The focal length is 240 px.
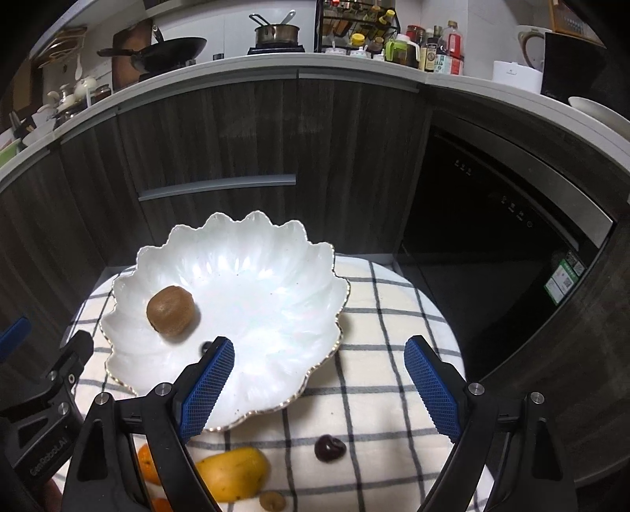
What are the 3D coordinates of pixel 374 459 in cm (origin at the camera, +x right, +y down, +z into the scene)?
(5.3, 18.0, 17.8)

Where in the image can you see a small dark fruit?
(205, 347)

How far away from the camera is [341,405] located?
0.724 feet

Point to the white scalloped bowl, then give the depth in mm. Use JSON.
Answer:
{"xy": [256, 284], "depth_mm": 323}

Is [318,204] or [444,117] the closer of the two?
[444,117]

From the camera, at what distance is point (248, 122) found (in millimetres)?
586

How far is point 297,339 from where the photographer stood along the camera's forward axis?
10.26 inches

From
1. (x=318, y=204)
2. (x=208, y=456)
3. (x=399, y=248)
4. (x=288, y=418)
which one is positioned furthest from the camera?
(x=399, y=248)

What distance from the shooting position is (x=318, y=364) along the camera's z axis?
19.0 cm

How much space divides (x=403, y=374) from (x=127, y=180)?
970 mm

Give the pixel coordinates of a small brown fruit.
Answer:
(273, 501)

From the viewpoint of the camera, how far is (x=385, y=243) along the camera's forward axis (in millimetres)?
960

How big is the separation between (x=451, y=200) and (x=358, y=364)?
52.8cm

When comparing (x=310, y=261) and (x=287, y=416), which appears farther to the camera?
(x=310, y=261)

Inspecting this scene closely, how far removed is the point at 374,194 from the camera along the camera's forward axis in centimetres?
79.7

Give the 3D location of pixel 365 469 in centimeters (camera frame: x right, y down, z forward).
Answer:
(4.5, 18.7, 17.0)

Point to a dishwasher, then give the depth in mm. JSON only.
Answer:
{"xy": [492, 221], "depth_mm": 414}

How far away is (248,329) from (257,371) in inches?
2.25

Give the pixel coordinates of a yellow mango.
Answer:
(230,473)

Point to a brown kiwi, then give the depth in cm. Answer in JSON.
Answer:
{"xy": [170, 311], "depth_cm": 23.3}

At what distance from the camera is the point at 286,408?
0.216 metres

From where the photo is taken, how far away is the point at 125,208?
69.3 centimetres

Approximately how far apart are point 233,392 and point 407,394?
7.23 inches
